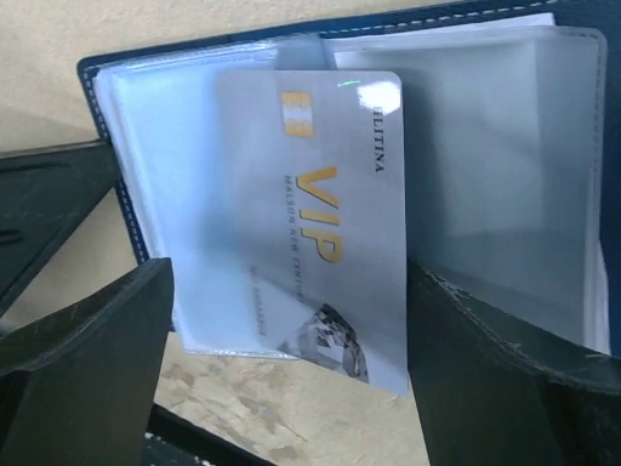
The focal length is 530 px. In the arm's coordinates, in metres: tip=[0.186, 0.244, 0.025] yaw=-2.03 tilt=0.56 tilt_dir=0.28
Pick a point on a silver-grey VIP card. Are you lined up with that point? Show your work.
Silver-grey VIP card: at (312, 123)
Where the gripper would land: (289, 264)
Offset right in the picture ≈ 0.006 m
Offset up in the picture ≈ 0.043 m
Picture right, in the arm's axes = (cos(yaw), sin(yaw)) = (cos(-2.03), sin(-2.03)) = (-0.443, -0.896)
Picture up, in the arm's axes = (-sin(yaw), cos(yaw)) = (0.896, -0.443)
Move = offset right × picture right + offset up × picture up = 0.006 × (-0.443, -0.896) + 0.043 × (0.896, -0.443) = (0.036, -0.024) m
Target = tip + move = (0.186, 0.244) + (0.036, -0.024) = (0.222, 0.220) m
Length of the move = √(0.036² + (-0.024)²) = 0.043 m
Lined up (within 0.02 m)? 0.043 ≥ 0.02, so no
